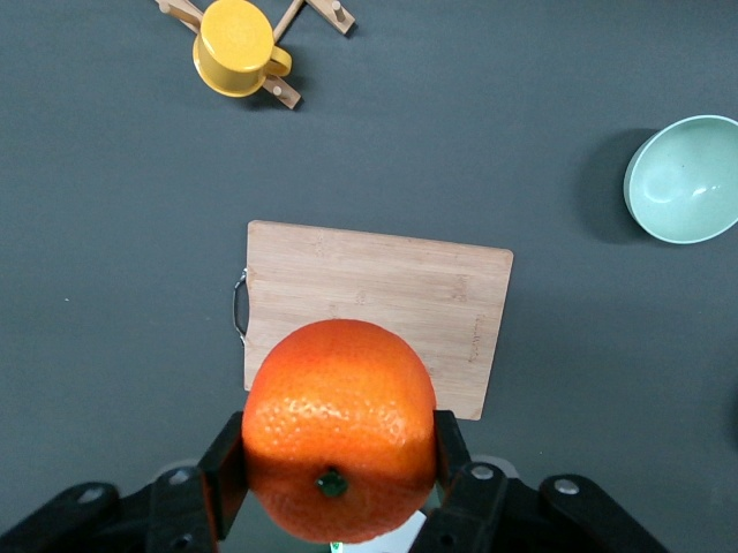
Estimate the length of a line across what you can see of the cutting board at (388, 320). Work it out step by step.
True span ≈ 32.4 cm
Edge pixels: (249, 303), (498, 335)
Span in pixels = sqrt((498 - 249)^2 + (335 - 303)^2) = 251 px
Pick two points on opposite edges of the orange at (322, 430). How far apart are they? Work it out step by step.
True span ≈ 5.8 cm
Edge pixels: (242, 430), (432, 430)
Span in pixels = 432 - 242 = 190 px
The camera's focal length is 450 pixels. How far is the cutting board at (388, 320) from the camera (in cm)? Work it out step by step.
Depth = focal length * true span / span in pixels = 450 * 32.4 / 251 = 58.1 cm
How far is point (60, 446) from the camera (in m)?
0.675
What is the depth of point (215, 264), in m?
0.583
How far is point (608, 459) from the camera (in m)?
0.625
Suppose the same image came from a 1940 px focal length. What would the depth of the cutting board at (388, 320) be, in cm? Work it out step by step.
Depth = focal length * true span / span in pixels = 1940 * 32.4 / 251 = 250.4 cm
